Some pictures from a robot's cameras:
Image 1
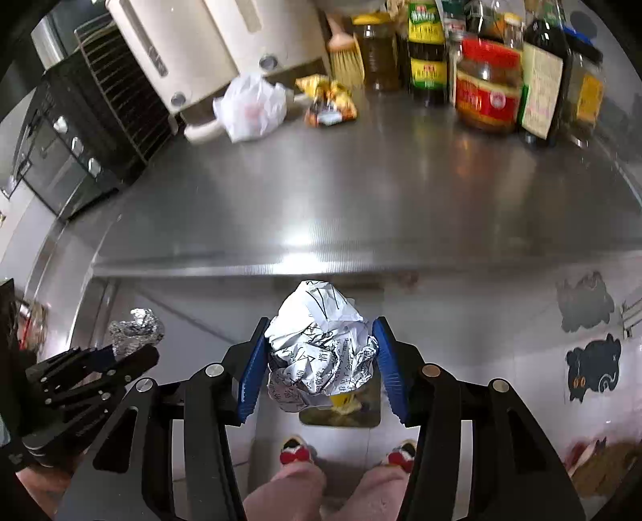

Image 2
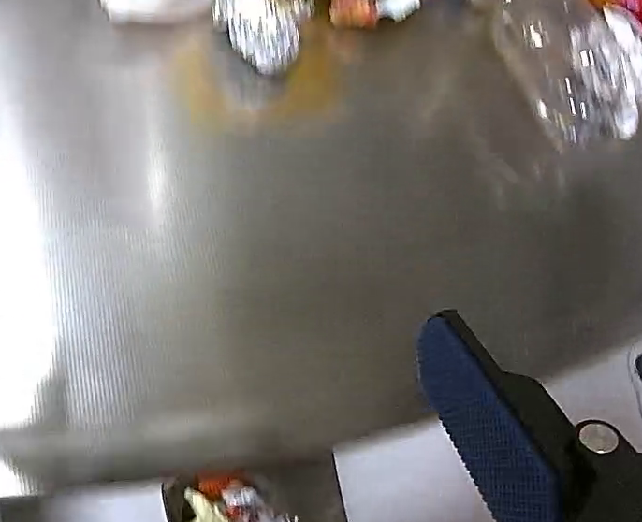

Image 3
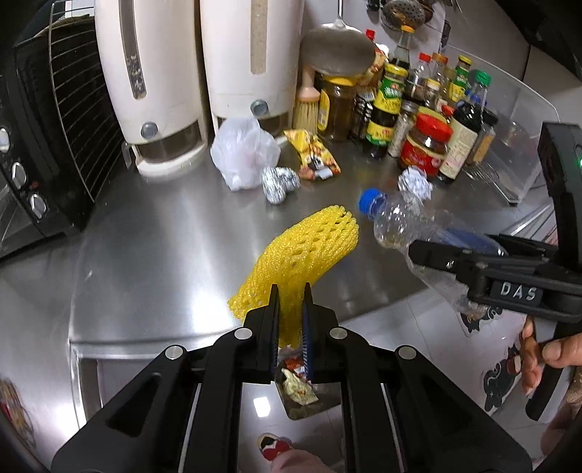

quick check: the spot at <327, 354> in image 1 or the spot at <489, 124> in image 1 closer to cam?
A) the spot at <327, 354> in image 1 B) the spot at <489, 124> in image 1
A
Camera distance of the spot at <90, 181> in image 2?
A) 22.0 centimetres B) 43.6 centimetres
A
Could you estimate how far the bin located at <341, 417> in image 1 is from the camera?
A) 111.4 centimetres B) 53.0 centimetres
B
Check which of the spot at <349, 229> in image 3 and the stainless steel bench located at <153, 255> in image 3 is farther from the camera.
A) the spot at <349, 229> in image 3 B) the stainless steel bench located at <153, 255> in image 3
B
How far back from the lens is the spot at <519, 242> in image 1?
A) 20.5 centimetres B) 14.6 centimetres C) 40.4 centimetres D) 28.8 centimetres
B
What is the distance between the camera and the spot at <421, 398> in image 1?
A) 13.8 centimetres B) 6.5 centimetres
B
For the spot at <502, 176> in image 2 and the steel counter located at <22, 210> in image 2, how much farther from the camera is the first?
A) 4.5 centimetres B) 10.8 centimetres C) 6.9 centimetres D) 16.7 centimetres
C
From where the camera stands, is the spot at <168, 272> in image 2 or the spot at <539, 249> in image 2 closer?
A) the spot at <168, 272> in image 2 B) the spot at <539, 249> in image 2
A
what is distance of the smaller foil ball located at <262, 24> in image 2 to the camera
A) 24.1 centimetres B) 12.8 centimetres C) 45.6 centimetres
A
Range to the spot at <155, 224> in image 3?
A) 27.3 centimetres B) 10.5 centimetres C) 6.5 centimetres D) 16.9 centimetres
A
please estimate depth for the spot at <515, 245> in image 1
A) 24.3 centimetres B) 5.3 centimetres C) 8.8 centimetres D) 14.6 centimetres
D
